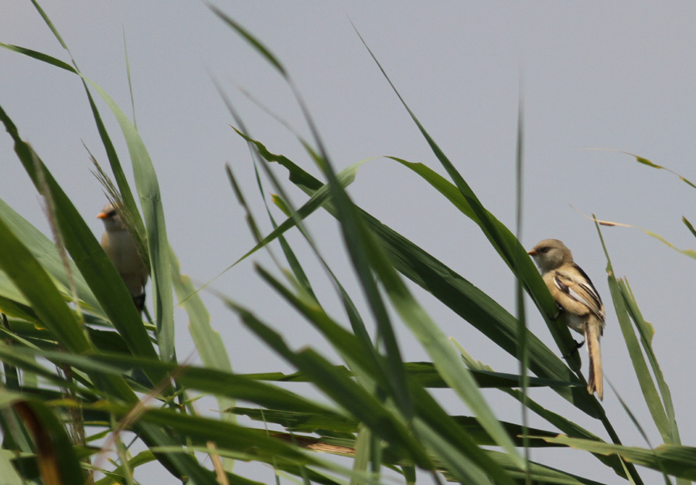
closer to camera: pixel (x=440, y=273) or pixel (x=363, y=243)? Pixel (x=363, y=243).
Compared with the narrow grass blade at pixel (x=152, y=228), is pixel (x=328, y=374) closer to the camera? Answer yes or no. Yes.
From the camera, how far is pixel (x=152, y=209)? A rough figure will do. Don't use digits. Eight hundred forty-six millimetres.
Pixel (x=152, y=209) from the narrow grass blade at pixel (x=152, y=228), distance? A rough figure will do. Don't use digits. Eighteen millimetres.
